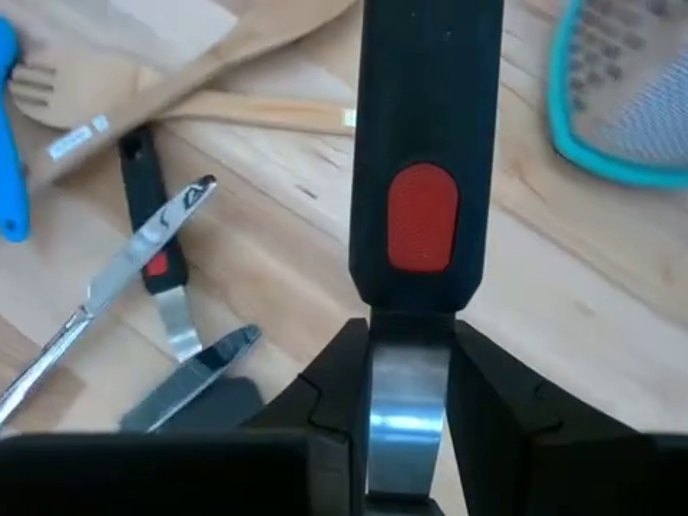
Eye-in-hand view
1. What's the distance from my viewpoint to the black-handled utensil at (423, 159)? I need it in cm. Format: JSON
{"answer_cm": 7.7}
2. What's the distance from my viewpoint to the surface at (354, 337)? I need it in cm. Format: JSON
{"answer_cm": 9.3}
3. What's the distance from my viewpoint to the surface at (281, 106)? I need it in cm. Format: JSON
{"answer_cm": 32.5}
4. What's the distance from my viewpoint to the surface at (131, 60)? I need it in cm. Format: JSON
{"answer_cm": 34.1}
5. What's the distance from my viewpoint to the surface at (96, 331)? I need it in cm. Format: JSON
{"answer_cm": 30.4}
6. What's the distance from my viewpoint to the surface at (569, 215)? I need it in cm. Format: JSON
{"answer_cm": 30.3}
